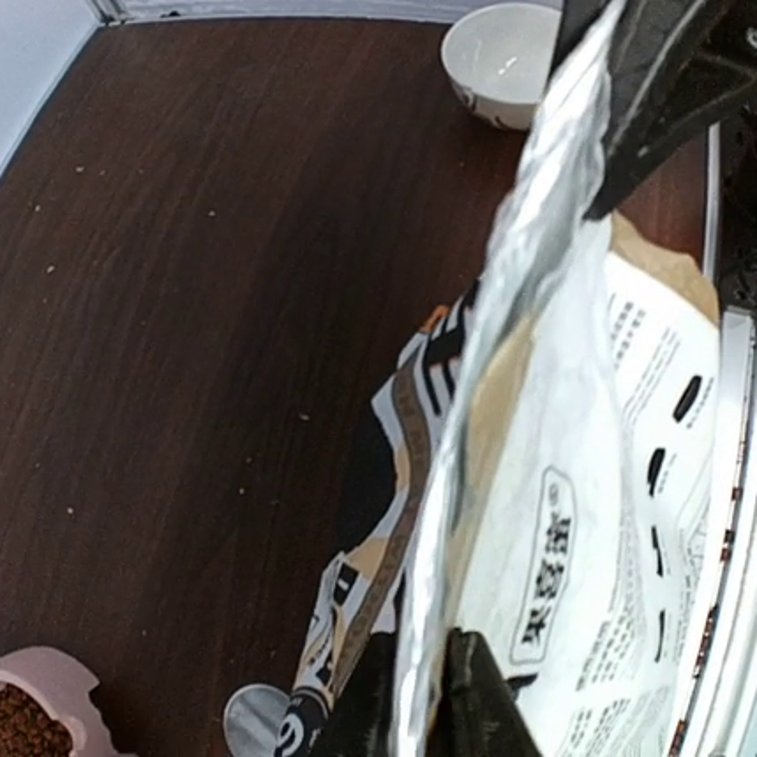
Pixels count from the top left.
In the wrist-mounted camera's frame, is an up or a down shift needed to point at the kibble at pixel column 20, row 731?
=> Go down.
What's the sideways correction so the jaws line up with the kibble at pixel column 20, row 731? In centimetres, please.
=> That's 28.8 centimeters left.
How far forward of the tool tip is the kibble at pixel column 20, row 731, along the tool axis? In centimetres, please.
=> Estimated 9.5 centimeters.
